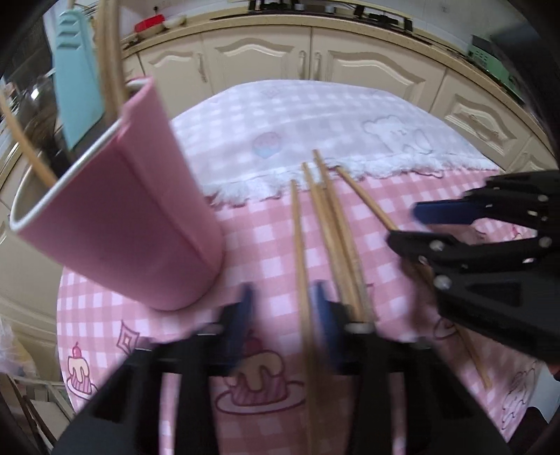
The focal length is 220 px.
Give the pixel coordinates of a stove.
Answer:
[328, 11]

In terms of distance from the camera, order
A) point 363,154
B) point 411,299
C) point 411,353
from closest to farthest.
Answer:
point 411,353
point 411,299
point 363,154

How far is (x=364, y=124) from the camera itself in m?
0.200

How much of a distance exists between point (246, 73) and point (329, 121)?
2.109ft

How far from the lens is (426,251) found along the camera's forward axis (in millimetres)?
99

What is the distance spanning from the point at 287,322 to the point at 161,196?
95 millimetres

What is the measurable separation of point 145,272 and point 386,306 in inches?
5.28

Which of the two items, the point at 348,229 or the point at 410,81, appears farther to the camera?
the point at 410,81

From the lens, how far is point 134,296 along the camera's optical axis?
8.8cm

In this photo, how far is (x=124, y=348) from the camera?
0.344 feet

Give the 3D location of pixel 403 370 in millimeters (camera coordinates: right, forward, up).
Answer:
(46, 60, -52)

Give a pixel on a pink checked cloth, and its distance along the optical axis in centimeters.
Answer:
[265,241], 14.2 centimeters

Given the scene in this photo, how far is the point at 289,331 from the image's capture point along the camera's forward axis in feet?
0.380

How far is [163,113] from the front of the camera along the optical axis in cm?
6.1

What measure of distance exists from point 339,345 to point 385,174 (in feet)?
0.490

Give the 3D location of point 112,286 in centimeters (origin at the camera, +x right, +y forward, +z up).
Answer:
(-7.7, 7.3, -2.4)

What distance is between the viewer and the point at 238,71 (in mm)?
609

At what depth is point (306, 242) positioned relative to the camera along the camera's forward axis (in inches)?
5.57

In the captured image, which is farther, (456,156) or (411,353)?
(456,156)
